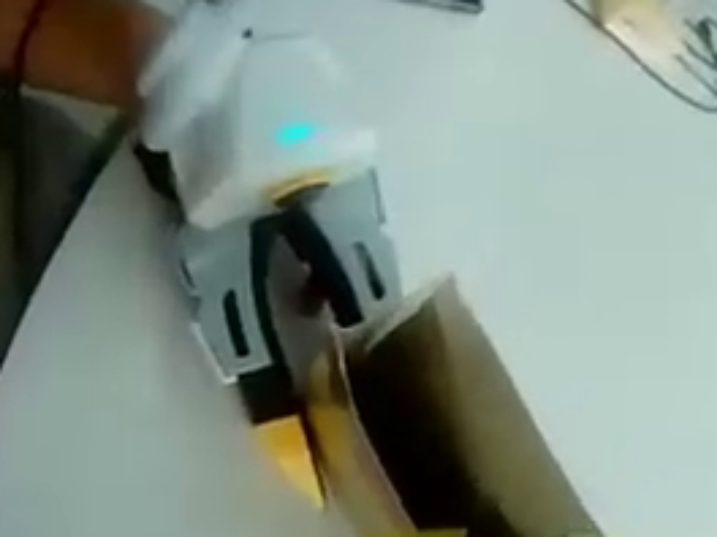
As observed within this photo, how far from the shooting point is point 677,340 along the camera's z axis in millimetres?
386

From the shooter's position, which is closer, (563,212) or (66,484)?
(66,484)

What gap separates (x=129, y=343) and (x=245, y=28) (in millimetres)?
151

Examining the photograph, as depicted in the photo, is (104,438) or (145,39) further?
(145,39)

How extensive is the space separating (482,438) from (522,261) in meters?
0.25

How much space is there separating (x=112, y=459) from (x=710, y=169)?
587mm

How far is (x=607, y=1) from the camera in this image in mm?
543

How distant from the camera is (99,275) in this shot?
0.26m

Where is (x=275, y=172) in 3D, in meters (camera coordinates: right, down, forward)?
(-0.028, -0.030, 0.184)

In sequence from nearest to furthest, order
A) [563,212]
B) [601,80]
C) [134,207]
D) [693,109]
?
1. [134,207]
2. [563,212]
3. [601,80]
4. [693,109]

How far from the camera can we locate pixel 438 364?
0.13 m

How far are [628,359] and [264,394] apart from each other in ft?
0.83

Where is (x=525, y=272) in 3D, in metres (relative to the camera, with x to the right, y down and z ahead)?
(0.106, 0.003, 0.359)

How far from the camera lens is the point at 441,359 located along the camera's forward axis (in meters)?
0.13

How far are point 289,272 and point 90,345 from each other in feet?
0.36

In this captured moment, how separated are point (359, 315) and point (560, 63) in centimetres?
35.8

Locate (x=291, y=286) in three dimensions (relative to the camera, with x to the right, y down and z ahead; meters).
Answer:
(-0.034, 0.009, 0.294)

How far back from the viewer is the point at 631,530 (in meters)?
0.30

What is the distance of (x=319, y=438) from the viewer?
236mm

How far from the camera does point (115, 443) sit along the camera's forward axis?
0.23 meters

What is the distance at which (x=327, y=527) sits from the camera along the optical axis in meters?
0.25

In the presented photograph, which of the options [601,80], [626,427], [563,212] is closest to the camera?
[626,427]
